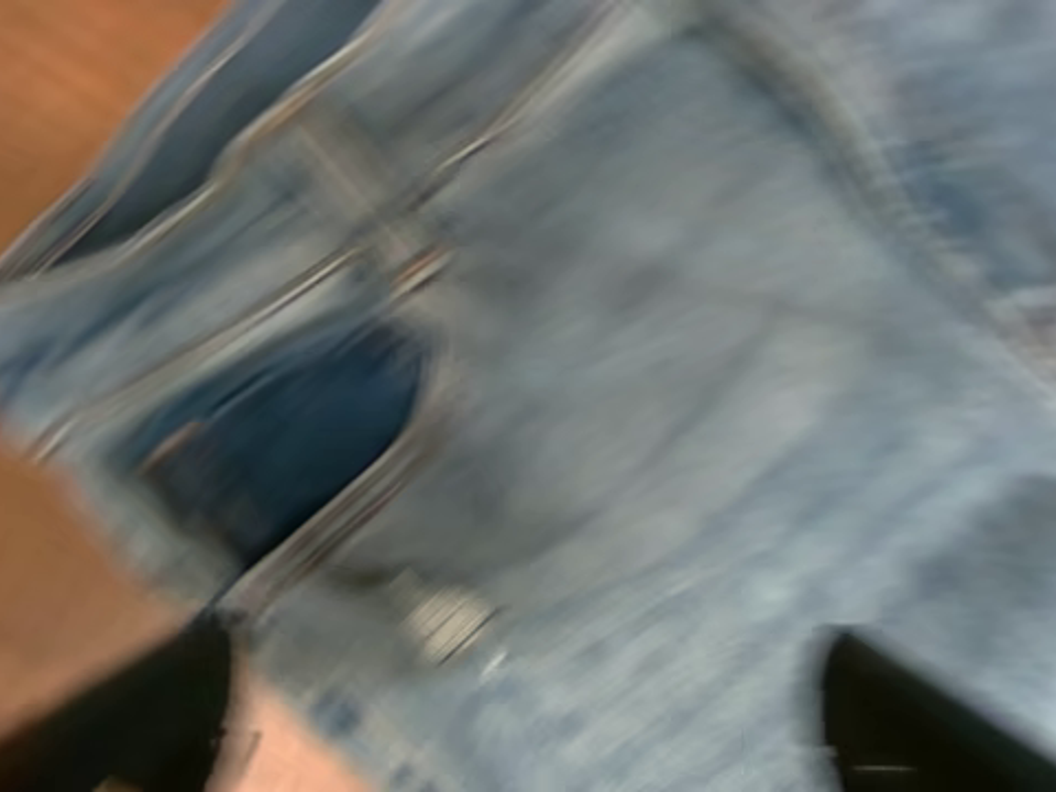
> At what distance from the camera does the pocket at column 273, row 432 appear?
About 19.2 cm
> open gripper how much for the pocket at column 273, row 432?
About 4.3 cm
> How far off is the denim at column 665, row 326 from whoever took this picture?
About 19.6 cm
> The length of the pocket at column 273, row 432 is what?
About 8.0 cm
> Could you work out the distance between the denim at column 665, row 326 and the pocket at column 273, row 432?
About 11.0 cm
